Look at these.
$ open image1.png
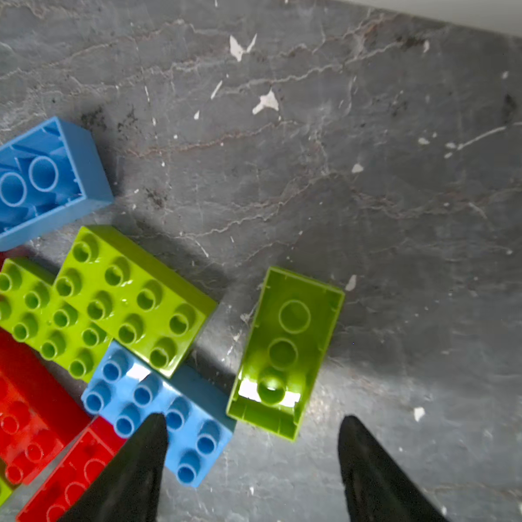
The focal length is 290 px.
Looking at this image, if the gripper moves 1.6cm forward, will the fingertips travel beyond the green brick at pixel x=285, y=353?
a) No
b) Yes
a) No
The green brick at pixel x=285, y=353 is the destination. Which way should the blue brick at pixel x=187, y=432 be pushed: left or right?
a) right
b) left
a) right
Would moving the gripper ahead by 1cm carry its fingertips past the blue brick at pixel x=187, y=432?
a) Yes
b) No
b) No
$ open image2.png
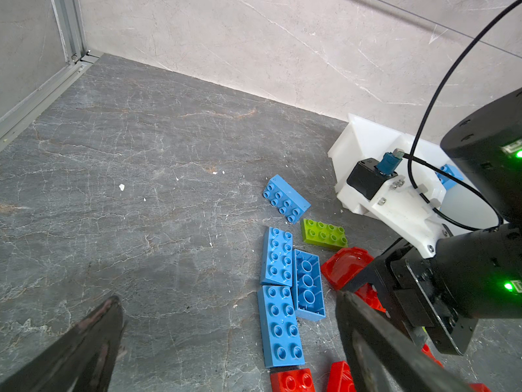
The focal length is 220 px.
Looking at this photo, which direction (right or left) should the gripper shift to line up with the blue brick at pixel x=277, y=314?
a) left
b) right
b) right
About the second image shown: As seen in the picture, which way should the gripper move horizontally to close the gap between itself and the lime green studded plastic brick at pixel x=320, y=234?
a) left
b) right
b) right
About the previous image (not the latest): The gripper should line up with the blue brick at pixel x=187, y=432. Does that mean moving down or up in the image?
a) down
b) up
a) down
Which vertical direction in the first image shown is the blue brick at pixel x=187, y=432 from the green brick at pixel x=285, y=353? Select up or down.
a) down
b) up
a) down
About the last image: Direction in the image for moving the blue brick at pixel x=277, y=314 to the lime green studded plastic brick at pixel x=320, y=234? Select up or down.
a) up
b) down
a) up
